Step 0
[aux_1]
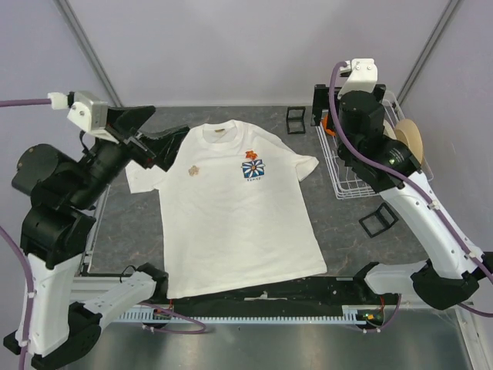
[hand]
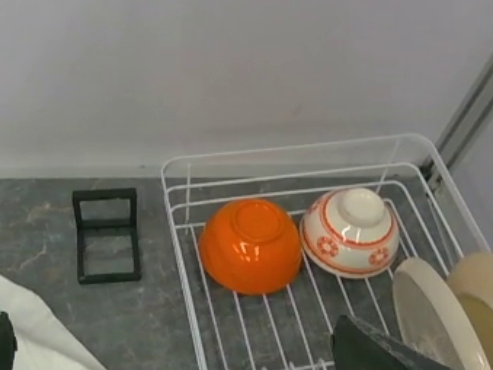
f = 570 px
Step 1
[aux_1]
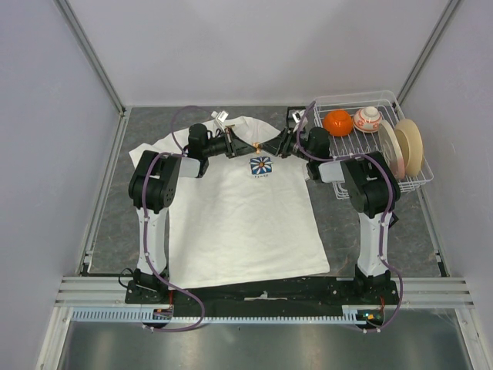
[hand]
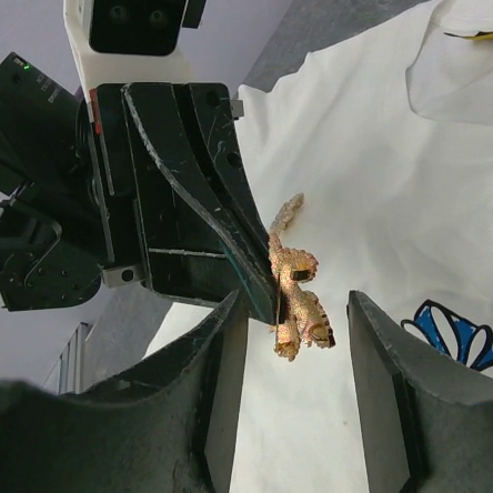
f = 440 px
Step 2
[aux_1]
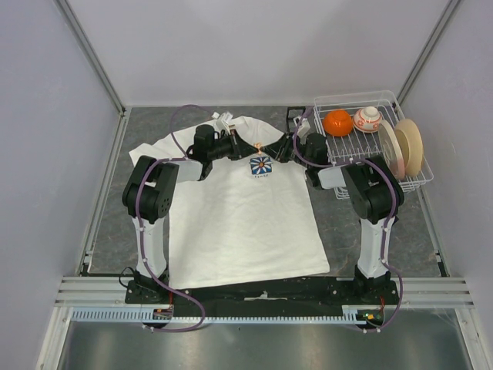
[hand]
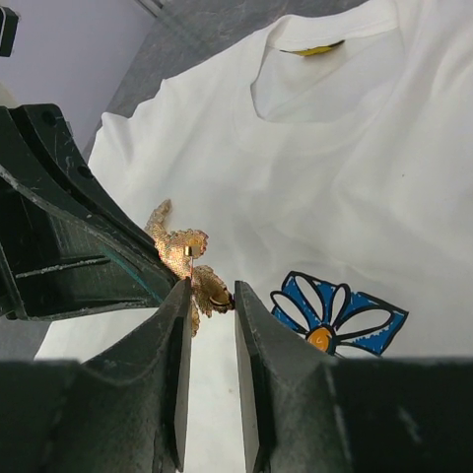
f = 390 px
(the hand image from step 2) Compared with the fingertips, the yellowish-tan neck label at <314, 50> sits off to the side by three inches to the right.
